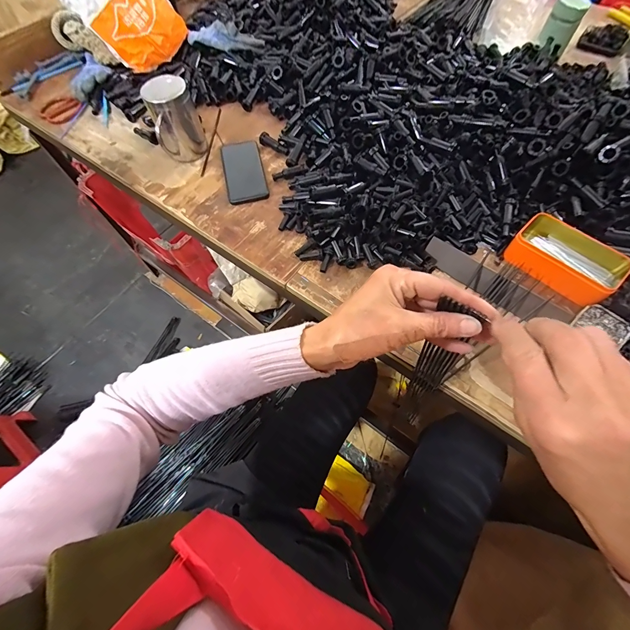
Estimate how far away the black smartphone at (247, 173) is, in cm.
62.1
